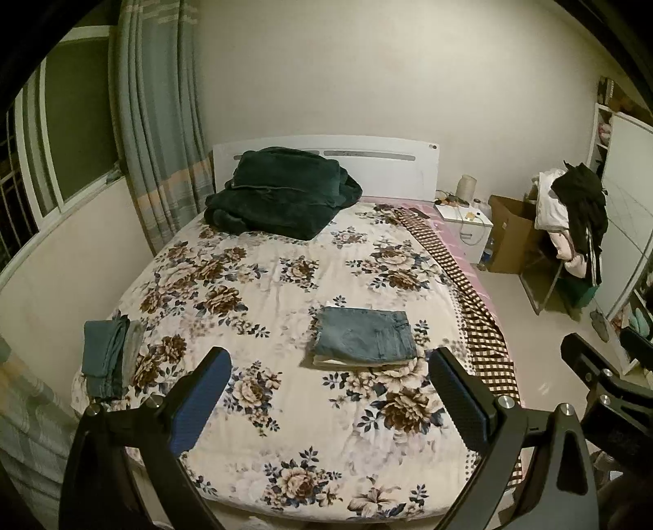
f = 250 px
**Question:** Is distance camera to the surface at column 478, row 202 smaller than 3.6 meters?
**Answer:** yes

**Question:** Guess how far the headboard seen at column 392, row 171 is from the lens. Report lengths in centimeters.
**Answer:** 185.7 centimeters

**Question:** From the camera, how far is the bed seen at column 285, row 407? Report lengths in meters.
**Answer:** 0.698 meters

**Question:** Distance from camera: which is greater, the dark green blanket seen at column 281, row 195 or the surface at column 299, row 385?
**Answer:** the dark green blanket seen at column 281, row 195

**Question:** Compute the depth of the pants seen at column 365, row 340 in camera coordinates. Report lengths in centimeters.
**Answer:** 80.4 centimeters

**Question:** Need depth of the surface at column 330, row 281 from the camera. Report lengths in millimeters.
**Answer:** 1146 millimeters

